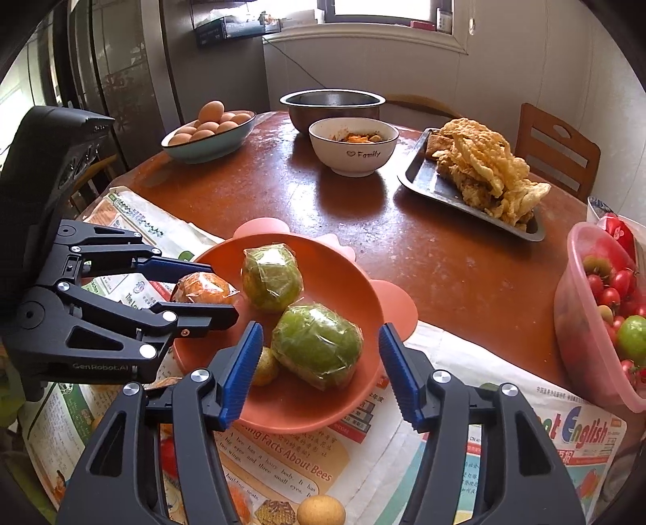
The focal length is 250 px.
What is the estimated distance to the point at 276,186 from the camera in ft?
0.969

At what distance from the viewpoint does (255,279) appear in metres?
0.152

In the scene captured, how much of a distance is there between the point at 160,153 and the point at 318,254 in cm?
52.0

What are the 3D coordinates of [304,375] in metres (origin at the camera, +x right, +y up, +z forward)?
(-0.009, -0.058, 0.122)

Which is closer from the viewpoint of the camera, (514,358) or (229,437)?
(229,437)

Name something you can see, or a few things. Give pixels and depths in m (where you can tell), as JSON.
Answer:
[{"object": "white bowl", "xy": [353, 148], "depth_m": 0.246}, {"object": "egg bowl", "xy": [210, 133], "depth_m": 0.335}, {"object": "small yellow-brown fruit", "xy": [265, 366], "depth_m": 0.132}, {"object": "orange plate", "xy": [363, 291], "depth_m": 0.163}, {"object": "steel bowl", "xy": [331, 103]}]

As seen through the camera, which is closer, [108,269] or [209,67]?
[108,269]

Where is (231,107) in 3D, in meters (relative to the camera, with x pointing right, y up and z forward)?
(-0.370, 0.659, 0.824)

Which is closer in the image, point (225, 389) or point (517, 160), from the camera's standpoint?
point (225, 389)

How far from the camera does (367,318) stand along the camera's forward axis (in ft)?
0.507

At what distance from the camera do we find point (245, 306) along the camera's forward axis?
17.8cm

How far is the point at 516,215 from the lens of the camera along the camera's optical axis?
22.0 cm

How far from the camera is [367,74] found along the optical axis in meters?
0.817

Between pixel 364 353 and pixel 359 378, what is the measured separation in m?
0.018

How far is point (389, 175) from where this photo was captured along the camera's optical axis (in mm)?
307

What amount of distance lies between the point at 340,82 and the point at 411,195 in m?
0.953

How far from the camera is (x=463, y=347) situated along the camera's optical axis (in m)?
0.149

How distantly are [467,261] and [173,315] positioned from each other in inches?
9.40
